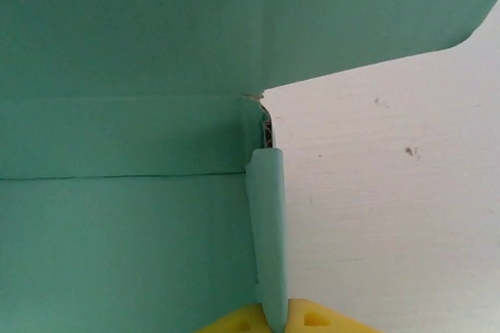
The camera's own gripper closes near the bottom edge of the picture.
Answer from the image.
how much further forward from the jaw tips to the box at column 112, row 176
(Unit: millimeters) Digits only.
41

